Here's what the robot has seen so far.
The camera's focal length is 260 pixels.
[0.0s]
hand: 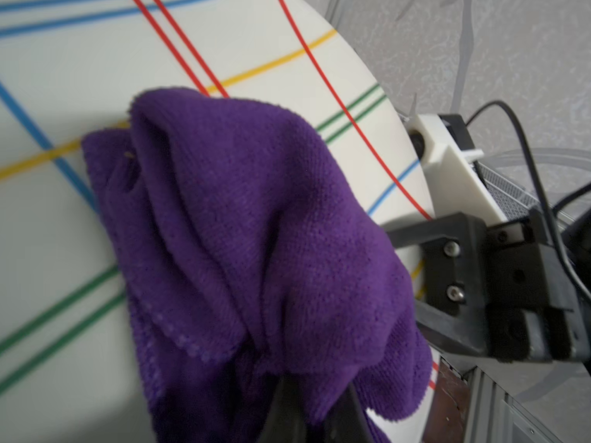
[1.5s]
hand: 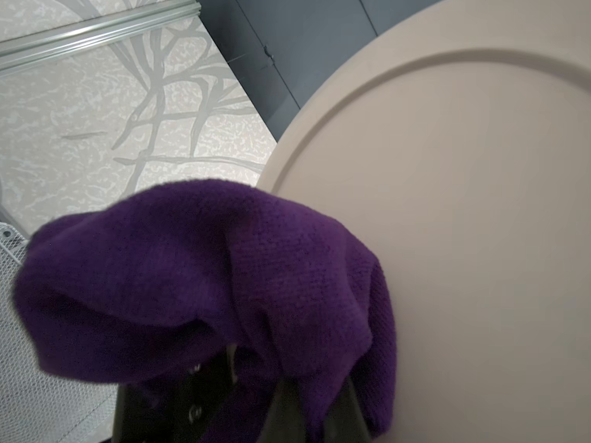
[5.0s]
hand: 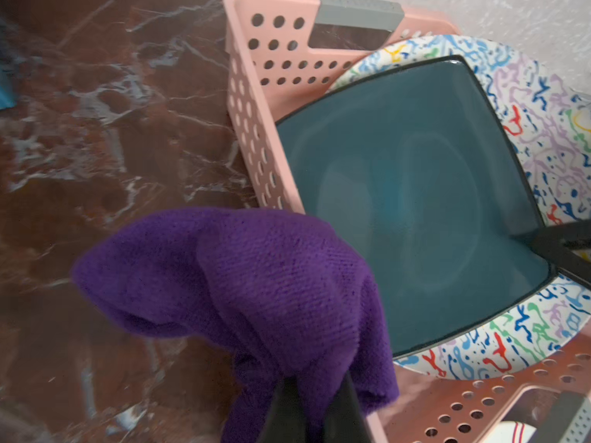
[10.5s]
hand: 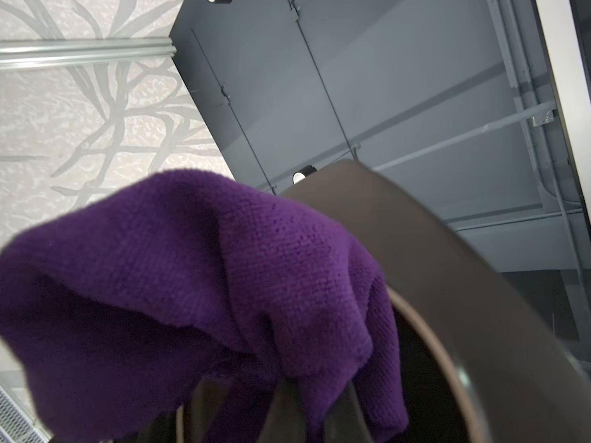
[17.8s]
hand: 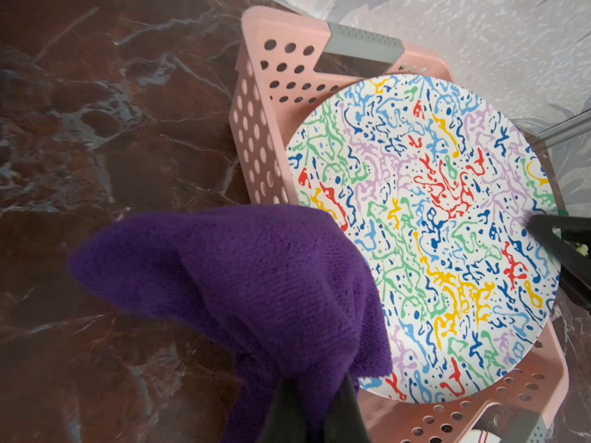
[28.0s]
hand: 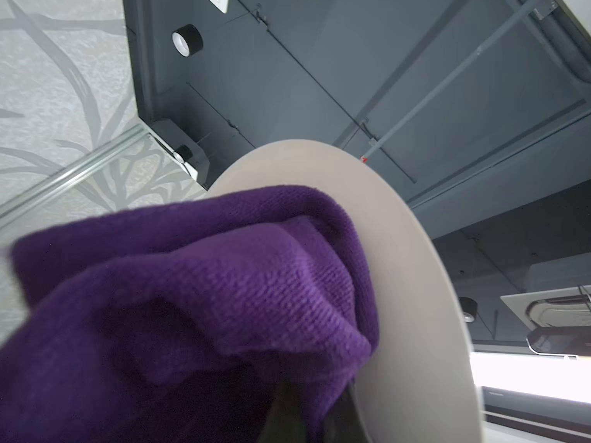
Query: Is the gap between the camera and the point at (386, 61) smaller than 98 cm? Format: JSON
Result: {"value": false}
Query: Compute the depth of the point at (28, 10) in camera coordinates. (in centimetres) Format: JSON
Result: {"value_cm": 41.3}
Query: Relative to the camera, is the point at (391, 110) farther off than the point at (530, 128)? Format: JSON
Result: {"value": true}
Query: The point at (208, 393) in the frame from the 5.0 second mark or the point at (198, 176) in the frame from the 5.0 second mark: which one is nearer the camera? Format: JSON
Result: {"value": "point at (208, 393) in the frame from the 5.0 second mark"}
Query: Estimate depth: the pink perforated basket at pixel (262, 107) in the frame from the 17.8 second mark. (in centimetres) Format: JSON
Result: {"value_cm": 14.6}
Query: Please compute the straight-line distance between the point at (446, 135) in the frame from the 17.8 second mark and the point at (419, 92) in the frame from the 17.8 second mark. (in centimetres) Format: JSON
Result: {"value_cm": 4.4}
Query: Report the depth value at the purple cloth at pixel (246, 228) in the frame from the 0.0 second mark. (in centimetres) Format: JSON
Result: {"value_cm": 7.6}
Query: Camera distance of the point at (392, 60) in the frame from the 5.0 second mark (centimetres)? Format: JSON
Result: {"value_cm": 19.8}
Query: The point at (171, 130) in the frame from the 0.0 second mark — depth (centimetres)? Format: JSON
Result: {"value_cm": 7.2}
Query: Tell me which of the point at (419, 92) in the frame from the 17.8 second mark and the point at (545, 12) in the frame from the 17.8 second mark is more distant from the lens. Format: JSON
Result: {"value": "point at (545, 12) in the frame from the 17.8 second mark"}
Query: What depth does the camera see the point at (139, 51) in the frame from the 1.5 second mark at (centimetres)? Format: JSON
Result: {"value_cm": 62.7}
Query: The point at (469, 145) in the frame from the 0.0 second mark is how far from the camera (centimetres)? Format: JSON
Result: {"value_cm": 16.9}
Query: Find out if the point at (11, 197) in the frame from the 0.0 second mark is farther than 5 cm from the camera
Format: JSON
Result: {"value": true}
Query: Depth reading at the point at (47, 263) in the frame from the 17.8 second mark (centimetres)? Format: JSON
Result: {"value_cm": 15.1}
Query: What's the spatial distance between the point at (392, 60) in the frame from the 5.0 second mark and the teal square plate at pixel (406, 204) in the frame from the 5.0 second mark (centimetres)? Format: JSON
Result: {"value_cm": 10.9}
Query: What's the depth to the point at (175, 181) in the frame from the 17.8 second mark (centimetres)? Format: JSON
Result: {"value_cm": 18.9}
